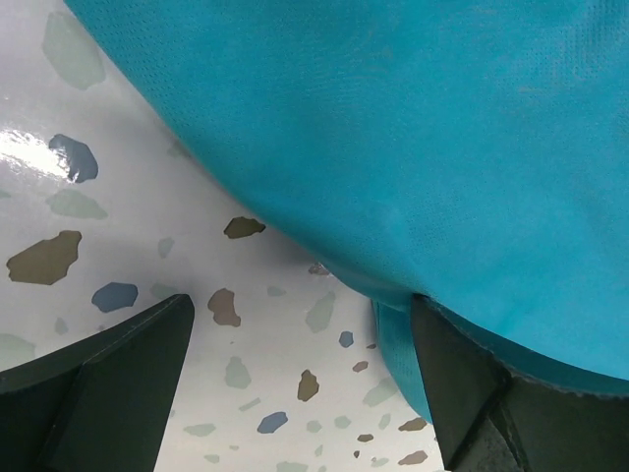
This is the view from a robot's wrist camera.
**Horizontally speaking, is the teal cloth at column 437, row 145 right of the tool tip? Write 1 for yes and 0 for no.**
1

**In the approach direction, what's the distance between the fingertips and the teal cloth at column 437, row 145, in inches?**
Roughly 1.7in ahead of the tips.

